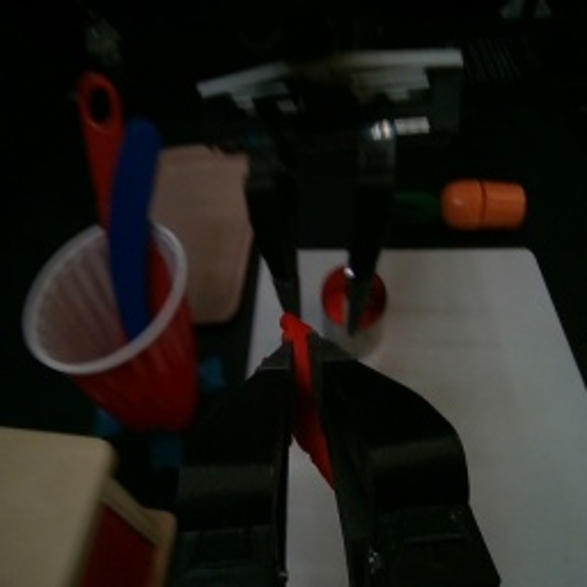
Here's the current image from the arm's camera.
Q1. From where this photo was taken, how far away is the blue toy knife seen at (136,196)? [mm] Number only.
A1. 224

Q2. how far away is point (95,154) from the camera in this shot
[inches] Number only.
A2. 9

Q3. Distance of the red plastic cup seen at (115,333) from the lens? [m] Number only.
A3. 0.27

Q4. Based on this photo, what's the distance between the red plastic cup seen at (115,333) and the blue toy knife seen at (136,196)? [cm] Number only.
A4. 9

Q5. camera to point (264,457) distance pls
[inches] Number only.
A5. 3

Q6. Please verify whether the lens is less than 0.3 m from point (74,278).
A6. yes

